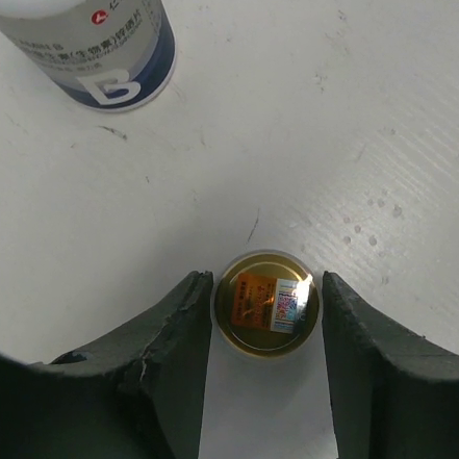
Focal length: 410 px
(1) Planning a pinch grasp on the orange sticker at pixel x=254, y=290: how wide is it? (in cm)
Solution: 1.3 cm
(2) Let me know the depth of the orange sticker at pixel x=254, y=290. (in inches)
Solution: 5.3 in
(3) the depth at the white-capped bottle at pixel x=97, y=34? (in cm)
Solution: 11.5 cm
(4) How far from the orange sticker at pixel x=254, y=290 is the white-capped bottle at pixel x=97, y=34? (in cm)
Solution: 8.9 cm
